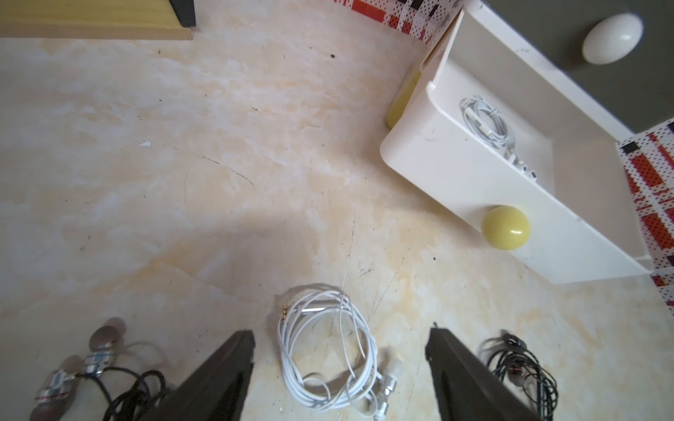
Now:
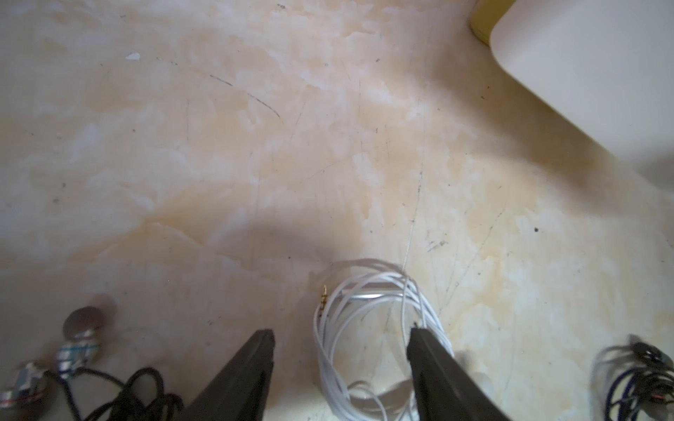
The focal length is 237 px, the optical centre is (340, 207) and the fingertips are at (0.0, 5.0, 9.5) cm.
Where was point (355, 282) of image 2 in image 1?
[306, 300]
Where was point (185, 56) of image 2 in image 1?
[185, 143]
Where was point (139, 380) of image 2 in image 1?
[145, 379]
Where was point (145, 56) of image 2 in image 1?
[154, 144]
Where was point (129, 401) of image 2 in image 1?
[137, 395]
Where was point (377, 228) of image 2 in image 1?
[323, 261]
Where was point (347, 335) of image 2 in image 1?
[302, 339]
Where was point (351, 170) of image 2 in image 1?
[305, 221]
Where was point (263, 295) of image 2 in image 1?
[240, 313]
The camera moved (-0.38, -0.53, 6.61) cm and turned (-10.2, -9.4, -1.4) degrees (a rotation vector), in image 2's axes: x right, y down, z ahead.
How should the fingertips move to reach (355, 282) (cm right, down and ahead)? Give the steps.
Match in image 1: (306, 300)
Lens distortion: small, but non-square pixels can throw off triangulation
Depth ≈ 13.7 cm
Right of the camera ≈ 0.9 cm
Down from the camera ≈ 4.1 cm
Offset = (right, down, depth) − fingertips = (0.9, 4.1, 13.7) − (0.0, 5.0, 9.5) = (0.9, -0.9, 4.2) cm
Is that point where the fingertips would close? no
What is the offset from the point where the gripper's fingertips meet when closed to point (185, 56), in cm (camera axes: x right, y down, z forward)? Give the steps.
Match in image 1: (185, 143)
Lens distortion: small
Without the rotation = (185, 143) rotated by (10.2, 9.4, 1.4) degrees = (230, 100)
Shift in x = 230 − 185 = 45 px
Pixels from centre = 230 − 340 = -110 px
Depth = (focal length × move right − pixels from centre × move ahead) ÷ shift = (237 × (-0.38) − (-110) × 6.61) ÷ 45 = (-90.06 − (-727.1)) ÷ 45 = 637.04 ÷ 45 = 14.2 cm
Right of the camera ≈ -9.3 cm
Down from the camera ≈ -8.5 cm
Offset = (right, down, depth) − fingertips = (-9.3, -8.5, 14.2) − (0.0, 5.0, 9.5) = (-9.3, -13.5, 4.7) cm
Is that point where the fingertips would close? no
